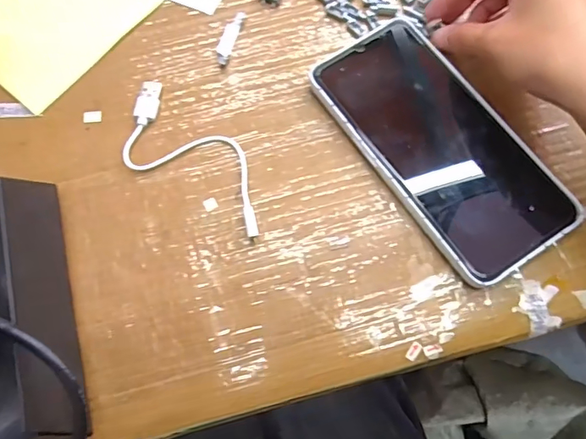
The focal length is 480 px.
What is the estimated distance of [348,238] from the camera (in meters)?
0.276

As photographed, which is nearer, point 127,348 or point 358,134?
point 127,348

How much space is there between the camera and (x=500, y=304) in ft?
0.880

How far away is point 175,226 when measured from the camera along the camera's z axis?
0.913 ft

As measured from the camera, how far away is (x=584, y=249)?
0.280 metres

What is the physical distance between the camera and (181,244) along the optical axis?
0.902 feet

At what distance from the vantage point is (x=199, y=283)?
267 mm

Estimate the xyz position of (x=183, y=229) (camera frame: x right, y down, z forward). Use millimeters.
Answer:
(-65, 6, 277)

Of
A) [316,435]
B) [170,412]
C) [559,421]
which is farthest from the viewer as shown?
[559,421]

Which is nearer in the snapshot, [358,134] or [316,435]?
[358,134]

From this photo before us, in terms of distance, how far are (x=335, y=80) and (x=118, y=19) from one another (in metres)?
0.161

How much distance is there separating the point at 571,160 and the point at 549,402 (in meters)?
0.483

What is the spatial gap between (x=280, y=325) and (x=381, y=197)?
0.095m

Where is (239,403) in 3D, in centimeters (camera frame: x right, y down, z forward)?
(-2.9, 9.6, 25.1)

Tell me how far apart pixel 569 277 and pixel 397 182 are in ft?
0.350

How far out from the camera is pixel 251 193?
28.2cm

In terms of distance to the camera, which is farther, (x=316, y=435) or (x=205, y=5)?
(x=316, y=435)

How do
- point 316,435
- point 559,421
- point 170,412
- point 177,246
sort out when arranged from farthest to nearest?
point 559,421 > point 316,435 > point 177,246 > point 170,412

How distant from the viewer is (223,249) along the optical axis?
27.2 centimetres

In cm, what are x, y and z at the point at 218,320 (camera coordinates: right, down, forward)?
(-4.1, 5.5, 26.2)

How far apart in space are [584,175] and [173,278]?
0.246m

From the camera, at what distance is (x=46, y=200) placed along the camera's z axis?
0.851 ft

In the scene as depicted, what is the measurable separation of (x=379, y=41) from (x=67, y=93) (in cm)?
20.6
